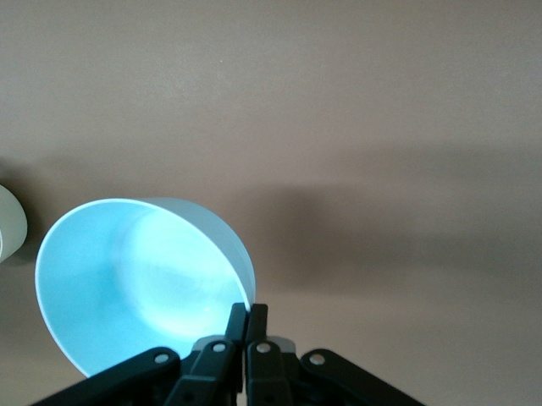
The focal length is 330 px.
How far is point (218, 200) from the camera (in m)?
0.35
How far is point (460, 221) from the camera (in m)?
0.32
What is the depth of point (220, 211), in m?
0.35
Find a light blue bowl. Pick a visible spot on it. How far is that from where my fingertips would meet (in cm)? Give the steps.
Where the fingertips would meet: at (251, 323), depth: about 16.4 cm
Light blue bowl: at (138, 275), depth: about 20.3 cm
Ahead = object depth - fingertip depth = 20.3 - 16.4 = 3.9 cm
Right of the fingertips: about -7.3 cm
Down from the fingertips: about -1.5 cm
Straight-line distance = sqrt(ahead^2 + right^2 + down^2) = sqrt(3.9^2 + (-7.3)^2 + (-1.5)^2) = 8.4 cm
